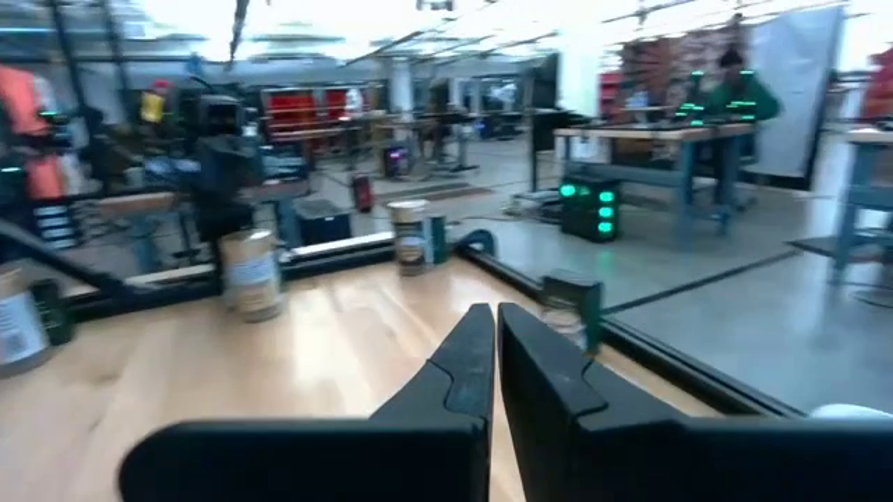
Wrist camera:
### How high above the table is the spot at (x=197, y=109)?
26.9 centimeters.

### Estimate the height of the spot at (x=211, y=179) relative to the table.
19.1 centimeters.

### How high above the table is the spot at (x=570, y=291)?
6.8 centimeters.

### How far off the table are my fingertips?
19.9 centimeters.

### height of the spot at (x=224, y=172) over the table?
19.8 centimeters.

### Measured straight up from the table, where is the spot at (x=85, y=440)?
0.0 centimeters.

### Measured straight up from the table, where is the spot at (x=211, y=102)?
27.5 centimeters.

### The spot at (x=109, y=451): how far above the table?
0.0 centimeters.

